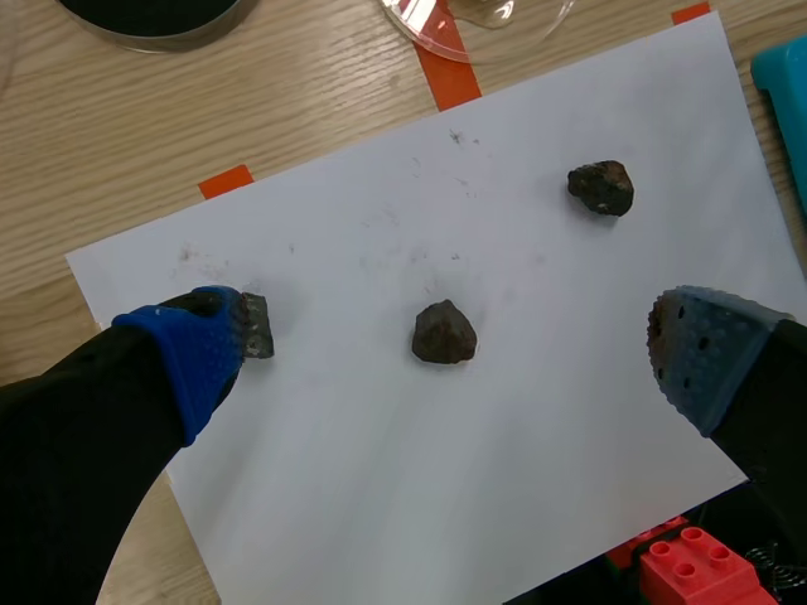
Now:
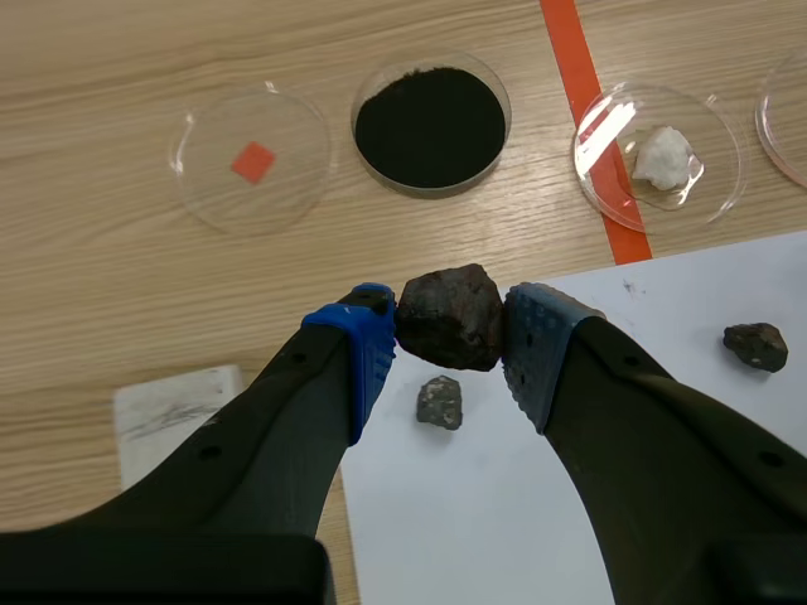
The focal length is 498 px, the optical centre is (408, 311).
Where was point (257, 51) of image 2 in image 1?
out of view
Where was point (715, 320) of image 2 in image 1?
[558, 164]
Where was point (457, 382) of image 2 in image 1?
[262, 298]
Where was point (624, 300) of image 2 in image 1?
[454, 155]
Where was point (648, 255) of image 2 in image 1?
[476, 92]
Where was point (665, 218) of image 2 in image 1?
[491, 40]
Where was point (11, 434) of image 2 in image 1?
out of view
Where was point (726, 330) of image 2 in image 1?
[570, 175]
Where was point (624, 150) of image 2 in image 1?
out of view
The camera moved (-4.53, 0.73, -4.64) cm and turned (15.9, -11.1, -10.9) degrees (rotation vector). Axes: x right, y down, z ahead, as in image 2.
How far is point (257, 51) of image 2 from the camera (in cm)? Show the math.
In image 1: out of view, so can't triangulate
Depth by eye ≈ 29.7 cm
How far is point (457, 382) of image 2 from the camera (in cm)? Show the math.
In image 1: (262, 298)
Lens distortion: small
Corrected for the turn = (262, 298) rotated by (-15.9, 11.1, 10.9) degrees = (352, 418)
Shift in x = 352 - 457 = -105 px
Pixels from centre = 352 - 408 = -56 px
Depth = (focal length * move right - pixels from centre * move ahead) / shift = (498 * (-4.53) - (-56) * (-4.64)) / (-105) = (-2255.94 - 259.84) / (-105) = -2515.78 / (-105) = 24.0 cm
